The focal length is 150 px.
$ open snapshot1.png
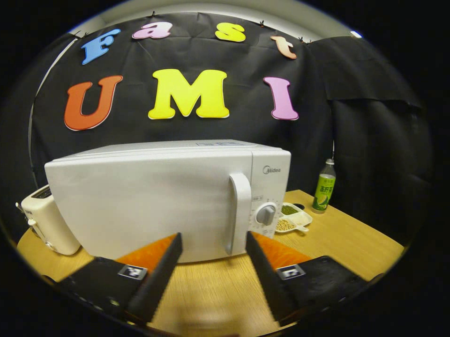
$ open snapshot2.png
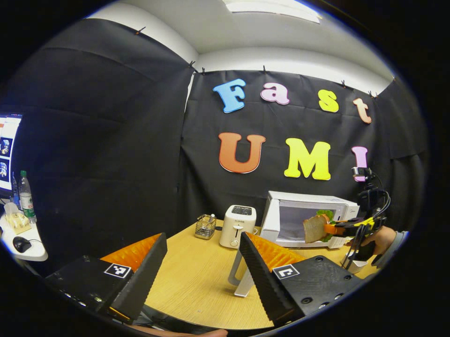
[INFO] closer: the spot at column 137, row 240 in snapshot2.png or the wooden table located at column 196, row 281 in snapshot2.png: the wooden table located at column 196, row 281 in snapshot2.png
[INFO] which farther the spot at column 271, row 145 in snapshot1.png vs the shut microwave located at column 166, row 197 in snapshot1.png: the spot at column 271, row 145 in snapshot1.png
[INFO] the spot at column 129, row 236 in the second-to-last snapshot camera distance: 18 centimeters
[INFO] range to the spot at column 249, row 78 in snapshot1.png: 62 centimeters
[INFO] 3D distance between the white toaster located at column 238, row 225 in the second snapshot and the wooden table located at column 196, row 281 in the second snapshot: 28 centimeters
